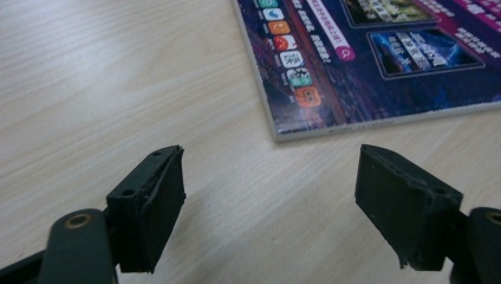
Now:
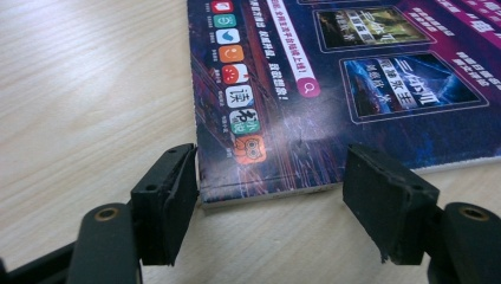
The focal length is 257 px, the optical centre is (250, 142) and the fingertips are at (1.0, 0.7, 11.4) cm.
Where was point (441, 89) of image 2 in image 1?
[448, 55]
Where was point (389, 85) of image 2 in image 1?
[407, 52]
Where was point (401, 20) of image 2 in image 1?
[411, 3]
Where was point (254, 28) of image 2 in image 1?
[294, 9]
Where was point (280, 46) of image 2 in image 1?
[317, 22]
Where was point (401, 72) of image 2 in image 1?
[415, 43]
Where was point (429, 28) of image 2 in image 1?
[434, 10]
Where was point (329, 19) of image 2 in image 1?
[353, 2]
